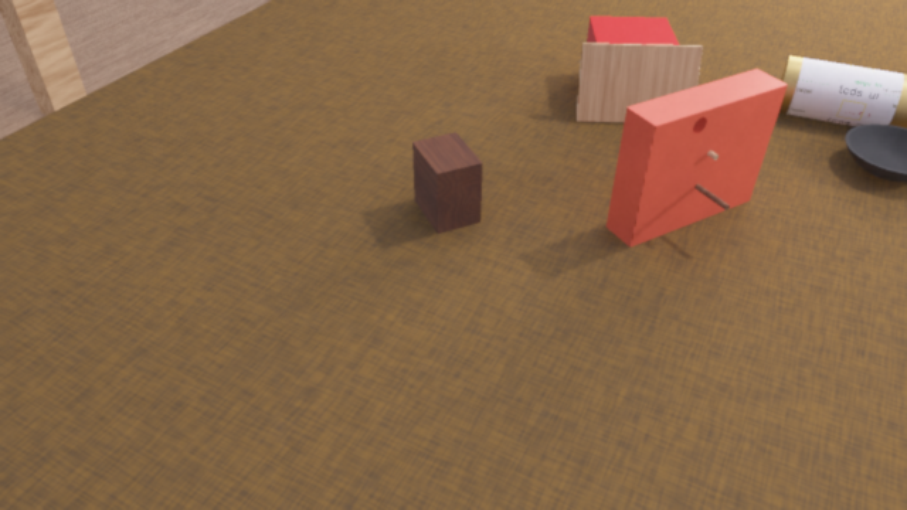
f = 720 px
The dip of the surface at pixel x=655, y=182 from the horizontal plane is 90 deg.
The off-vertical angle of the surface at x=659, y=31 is 90 deg.
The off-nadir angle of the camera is 50 deg.
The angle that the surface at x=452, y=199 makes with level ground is 90 deg.
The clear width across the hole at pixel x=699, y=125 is 0.015 m.
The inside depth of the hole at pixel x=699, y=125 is 0.009 m.
